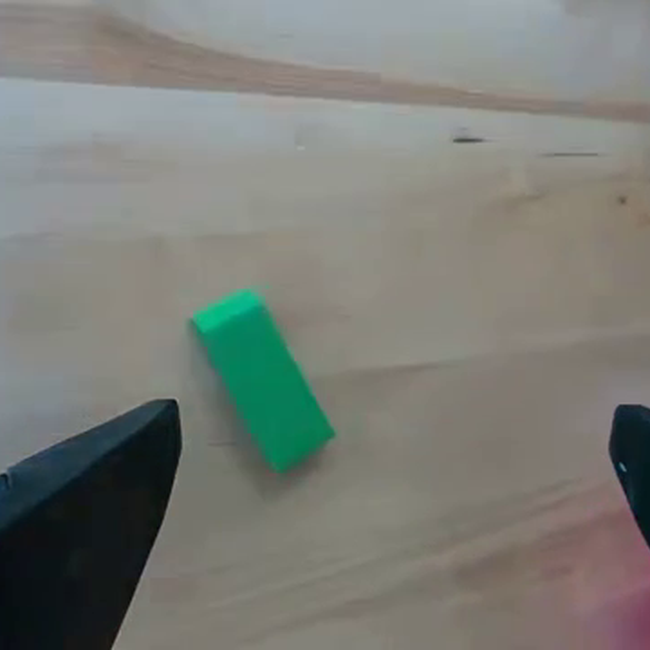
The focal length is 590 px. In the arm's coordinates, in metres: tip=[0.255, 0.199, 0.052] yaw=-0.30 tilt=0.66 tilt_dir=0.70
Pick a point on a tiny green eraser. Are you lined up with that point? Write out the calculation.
Tiny green eraser: at (282, 414)
Where the gripper would land if lowered straight down: (310, 436)
Error right in the picture ≈ -0.008 m
Error up in the picture ≈ 0.006 m
Picture right, in the arm's axes = (cos(yaw), sin(yaw)) = (cos(-0.30), sin(-0.30)) = (0.955, -0.296)
Picture up, in the arm's axes = (-sin(yaw), cos(yaw)) = (0.296, 0.955)
Move = error right × picture right + error up × picture up = -0.008 × (0.955, -0.296) + 0.006 × (0.296, 0.955) = (-0.006, 0.008) m
Target = tip + move = (0.255, 0.199) + (-0.006, 0.008) = (0.249, 0.207) m
Length of the move = √((-0.006)² + 0.008²) = 0.010 m
Lined up (within 0.02 m)? 0.010 < 0.02, so yes
